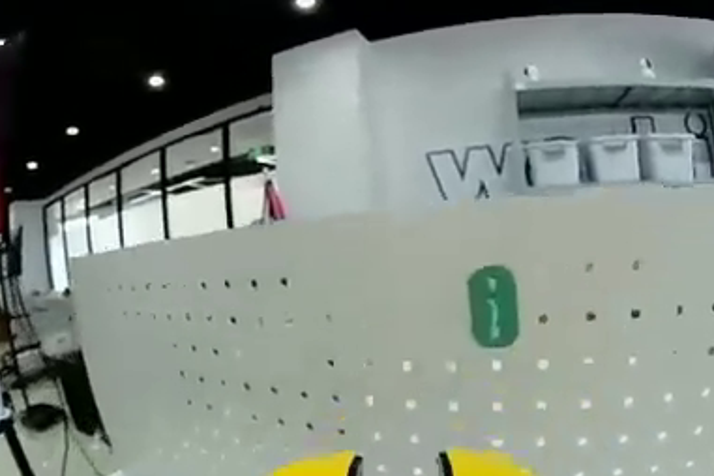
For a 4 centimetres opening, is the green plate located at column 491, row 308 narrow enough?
Yes.
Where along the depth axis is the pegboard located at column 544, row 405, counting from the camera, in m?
0.21 metres.
